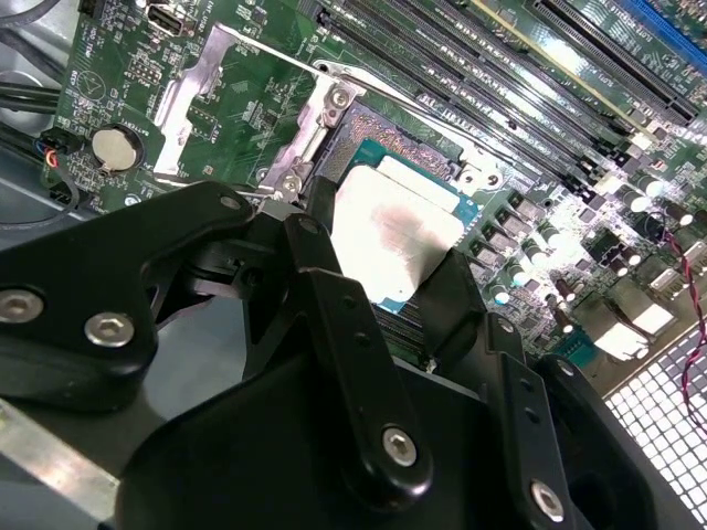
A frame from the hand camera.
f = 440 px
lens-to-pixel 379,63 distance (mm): 184
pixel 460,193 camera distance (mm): 148
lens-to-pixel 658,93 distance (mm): 187
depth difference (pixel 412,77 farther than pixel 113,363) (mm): 126
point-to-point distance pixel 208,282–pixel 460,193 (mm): 88
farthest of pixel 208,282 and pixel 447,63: pixel 447,63
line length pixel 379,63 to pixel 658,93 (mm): 122
